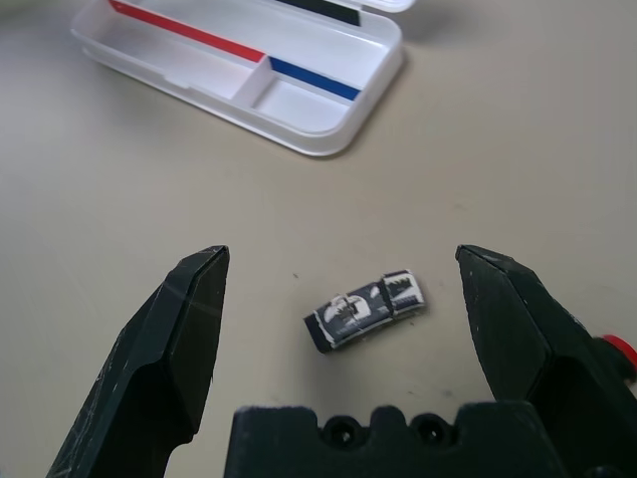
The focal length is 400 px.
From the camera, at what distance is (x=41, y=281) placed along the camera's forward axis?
0.627 feet

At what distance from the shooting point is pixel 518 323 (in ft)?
0.281

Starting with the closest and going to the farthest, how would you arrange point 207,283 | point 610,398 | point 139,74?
1. point 610,398
2. point 207,283
3. point 139,74

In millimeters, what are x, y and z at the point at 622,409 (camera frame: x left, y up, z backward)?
(-49, -28, -65)

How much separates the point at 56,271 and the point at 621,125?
27.4cm

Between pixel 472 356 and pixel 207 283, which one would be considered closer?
pixel 207 283

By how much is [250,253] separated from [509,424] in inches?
5.41

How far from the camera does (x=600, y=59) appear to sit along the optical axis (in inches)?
7.54

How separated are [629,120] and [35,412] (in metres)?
0.289

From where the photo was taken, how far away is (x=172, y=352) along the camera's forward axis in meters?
0.078

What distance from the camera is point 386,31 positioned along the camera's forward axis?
8.28 inches

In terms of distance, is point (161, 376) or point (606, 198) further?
point (606, 198)

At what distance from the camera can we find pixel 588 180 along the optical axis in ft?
0.555

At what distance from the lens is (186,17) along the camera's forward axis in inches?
9.70

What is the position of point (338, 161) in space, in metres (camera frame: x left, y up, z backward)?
(-0.010, 0.038, -0.195)

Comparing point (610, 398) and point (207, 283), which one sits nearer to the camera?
point (610, 398)

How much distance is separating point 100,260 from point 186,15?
0.540 ft

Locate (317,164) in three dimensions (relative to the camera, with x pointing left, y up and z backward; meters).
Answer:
(0.000, 0.037, -0.196)

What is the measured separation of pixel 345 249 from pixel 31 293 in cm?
15.4

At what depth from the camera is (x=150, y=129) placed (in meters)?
0.218

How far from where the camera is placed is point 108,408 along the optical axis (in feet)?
0.219

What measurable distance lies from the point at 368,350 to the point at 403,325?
17mm

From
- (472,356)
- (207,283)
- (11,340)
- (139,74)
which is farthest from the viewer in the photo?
(139,74)
